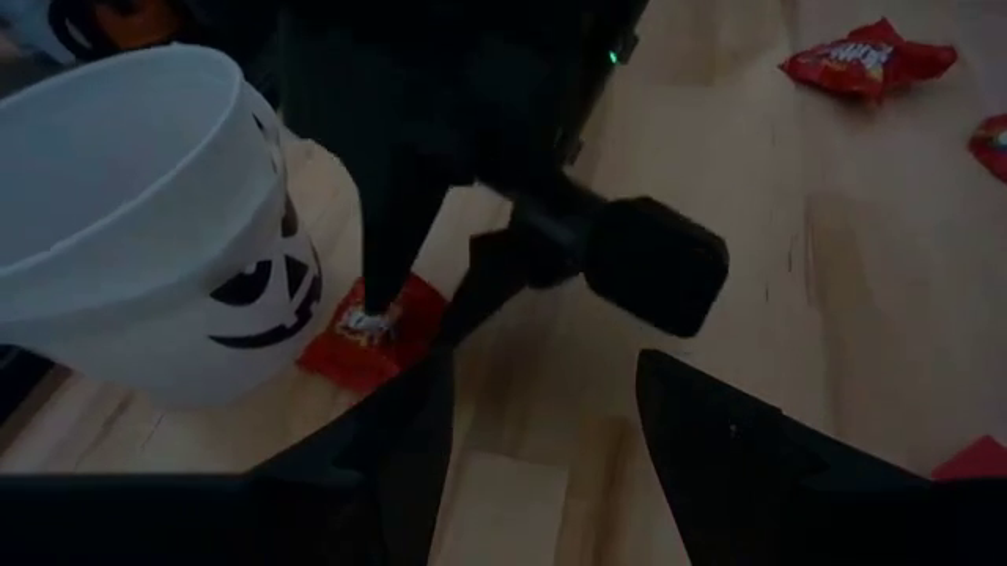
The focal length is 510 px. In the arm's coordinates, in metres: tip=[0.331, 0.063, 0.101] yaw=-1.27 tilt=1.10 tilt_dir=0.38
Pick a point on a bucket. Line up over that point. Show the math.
Bucket: pixel (150, 236)
Going straight down, the gripper lands at: (583, 528)
Gap right in the picture ≈ -0.129 m
Gap up in the picture ≈ 0.065 m
Picture right, in the arm's axes = (cos(yaw), sin(yaw)) = (cos(-1.27), sin(-1.27)) = (0.296, -0.955)
Picture up, in the arm's axes = (-sin(yaw), cos(yaw)) = (0.955, 0.296)
Move = gap right × picture right + gap up × picture up = -0.129 × (0.296, -0.955) + 0.065 × (0.955, 0.296) = (0.024, 0.142) m
Goal = tip + move = (0.331, 0.063) + (0.024, 0.142) = (0.355, 0.205) m
Distance to move = √(0.024² + 0.142²) = 0.144 m
Lined up before moving (within 0.02 m)? 0.144 ≥ 0.02, so no
